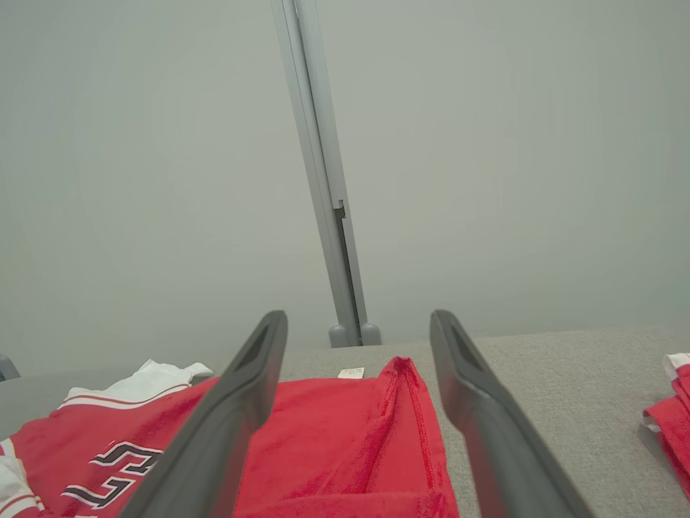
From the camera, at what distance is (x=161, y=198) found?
712mm

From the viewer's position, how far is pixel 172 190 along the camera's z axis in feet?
2.308

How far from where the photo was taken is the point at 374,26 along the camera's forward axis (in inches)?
22.94

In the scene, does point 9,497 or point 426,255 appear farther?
point 426,255

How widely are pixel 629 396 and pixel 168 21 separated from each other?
2.680 feet

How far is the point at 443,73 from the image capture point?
580 millimetres

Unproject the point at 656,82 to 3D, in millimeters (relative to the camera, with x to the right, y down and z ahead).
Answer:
(464, -264, 523)

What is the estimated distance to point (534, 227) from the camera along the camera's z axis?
1.990ft

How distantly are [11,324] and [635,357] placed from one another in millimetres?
1220

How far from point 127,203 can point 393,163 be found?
0.531 meters

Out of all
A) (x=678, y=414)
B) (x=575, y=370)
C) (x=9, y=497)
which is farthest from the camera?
(x=575, y=370)

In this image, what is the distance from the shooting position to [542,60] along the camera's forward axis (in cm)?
54.8

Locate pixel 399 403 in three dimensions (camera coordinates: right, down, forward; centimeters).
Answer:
(4.6, 12.3, 29.3)

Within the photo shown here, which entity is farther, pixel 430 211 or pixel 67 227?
pixel 67 227

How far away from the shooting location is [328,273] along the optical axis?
70.2 centimetres

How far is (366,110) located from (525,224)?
33.2 centimetres

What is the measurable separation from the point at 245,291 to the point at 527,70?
2.071 feet

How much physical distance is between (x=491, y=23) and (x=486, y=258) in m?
0.365

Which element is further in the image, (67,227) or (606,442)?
(67,227)

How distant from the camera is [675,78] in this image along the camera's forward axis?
0.516 m

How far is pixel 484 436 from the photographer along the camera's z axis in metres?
0.067

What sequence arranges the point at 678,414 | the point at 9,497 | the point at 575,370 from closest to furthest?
the point at 678,414 → the point at 9,497 → the point at 575,370

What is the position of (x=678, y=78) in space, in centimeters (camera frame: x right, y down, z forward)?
(49.3, -26.9, 51.5)
